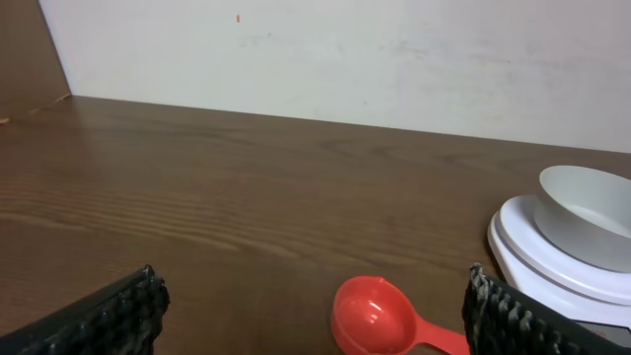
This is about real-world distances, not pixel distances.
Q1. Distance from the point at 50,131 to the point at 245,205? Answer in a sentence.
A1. It comes to 36.6 centimeters.

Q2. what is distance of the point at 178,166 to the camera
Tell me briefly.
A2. 43.6 centimeters or so.

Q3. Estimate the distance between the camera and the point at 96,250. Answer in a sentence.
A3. I'd say 30.2 centimeters.

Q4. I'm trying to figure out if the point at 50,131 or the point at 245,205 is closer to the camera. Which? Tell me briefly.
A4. The point at 245,205, by the look of it.

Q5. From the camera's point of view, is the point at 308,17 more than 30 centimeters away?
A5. Yes.

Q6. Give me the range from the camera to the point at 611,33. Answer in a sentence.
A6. I'd estimate 48.5 centimeters.

